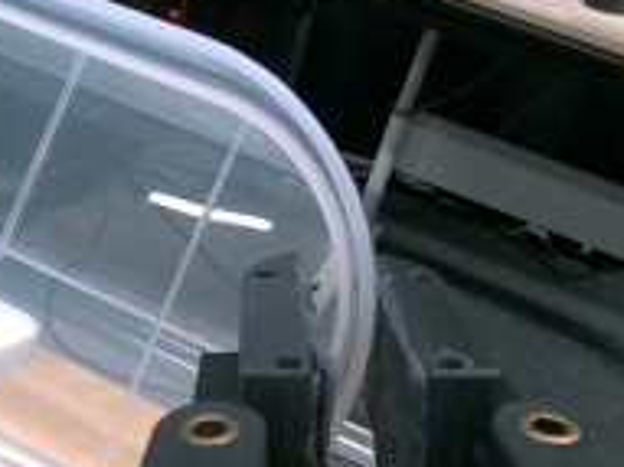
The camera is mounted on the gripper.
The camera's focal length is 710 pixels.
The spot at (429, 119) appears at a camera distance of 1513mm.
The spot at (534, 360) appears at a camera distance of 1548mm.
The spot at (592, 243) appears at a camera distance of 1514mm.
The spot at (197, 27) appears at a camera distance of 1830mm.
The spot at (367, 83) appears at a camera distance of 1860mm.
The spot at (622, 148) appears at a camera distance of 1647mm.
